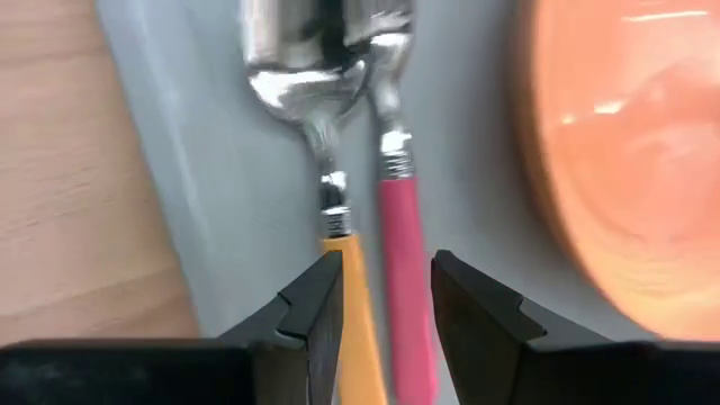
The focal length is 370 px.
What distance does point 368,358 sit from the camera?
13.1 cm

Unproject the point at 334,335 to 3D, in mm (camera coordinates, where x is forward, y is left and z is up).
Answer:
(83, 6, -30)

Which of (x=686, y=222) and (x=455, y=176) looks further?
(x=686, y=222)

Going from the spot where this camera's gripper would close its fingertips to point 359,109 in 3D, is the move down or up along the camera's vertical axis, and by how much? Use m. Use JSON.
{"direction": "up", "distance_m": 0.053}

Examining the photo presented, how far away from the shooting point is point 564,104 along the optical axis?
0.520ft

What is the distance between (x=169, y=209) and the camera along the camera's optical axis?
0.364 ft

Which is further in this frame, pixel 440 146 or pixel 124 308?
pixel 440 146

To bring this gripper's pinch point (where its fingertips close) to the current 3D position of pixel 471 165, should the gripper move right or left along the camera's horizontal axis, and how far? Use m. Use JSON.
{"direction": "right", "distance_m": 0.035}

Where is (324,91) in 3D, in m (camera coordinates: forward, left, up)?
(0.120, 0.012, 0.037)

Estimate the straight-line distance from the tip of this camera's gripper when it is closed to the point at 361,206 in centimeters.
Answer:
3.2

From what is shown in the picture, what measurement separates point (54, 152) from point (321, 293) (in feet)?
0.292

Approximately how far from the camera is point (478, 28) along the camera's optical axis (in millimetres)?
142

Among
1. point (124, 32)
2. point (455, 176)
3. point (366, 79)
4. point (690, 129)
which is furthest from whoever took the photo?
point (690, 129)

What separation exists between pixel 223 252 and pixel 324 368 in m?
0.060

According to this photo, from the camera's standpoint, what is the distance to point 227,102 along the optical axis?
0.362 ft

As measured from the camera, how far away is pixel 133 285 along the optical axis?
11.3cm

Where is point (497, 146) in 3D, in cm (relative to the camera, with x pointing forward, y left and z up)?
(15.2, -5.7, 2.5)

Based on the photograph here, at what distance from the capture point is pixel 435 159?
14.3 centimetres

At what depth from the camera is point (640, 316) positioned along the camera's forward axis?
0.536ft

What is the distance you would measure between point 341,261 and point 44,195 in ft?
0.284

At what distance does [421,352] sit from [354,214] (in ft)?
0.197

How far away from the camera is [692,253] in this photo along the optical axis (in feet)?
0.654

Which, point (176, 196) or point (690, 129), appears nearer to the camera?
point (176, 196)

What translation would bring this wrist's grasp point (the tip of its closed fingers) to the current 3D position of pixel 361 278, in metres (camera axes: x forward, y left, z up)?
(0.019, 0.010, -0.007)

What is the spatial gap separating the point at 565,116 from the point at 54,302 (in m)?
0.200

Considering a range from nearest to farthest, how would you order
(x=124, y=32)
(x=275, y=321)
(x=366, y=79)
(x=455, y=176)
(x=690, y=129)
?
(x=275, y=321) → (x=124, y=32) → (x=366, y=79) → (x=455, y=176) → (x=690, y=129)

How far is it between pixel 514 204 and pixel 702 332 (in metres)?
0.118
